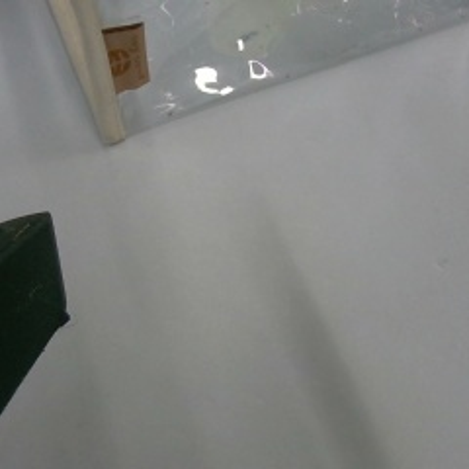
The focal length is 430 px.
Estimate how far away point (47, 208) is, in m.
0.201
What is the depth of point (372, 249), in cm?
18.9
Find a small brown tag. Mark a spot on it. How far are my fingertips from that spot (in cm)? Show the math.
Where the fingertips would meet: pixel (275, 259), depth: about 11.2 cm
Small brown tag: pixel (122, 36), depth: about 16.8 cm
Forward = object depth - fingertip depth = 16.8 - 11.2 = 5.6 cm
Right of the fingertips: about -5.6 cm
Down from the fingertips: about -8.5 cm
Total distance = sqrt(forward^2 + right^2 + down^2) = sqrt(5.6^2 + (-5.6)^2 + (-8.5)^2) = 11.6 cm
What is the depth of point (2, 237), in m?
0.076
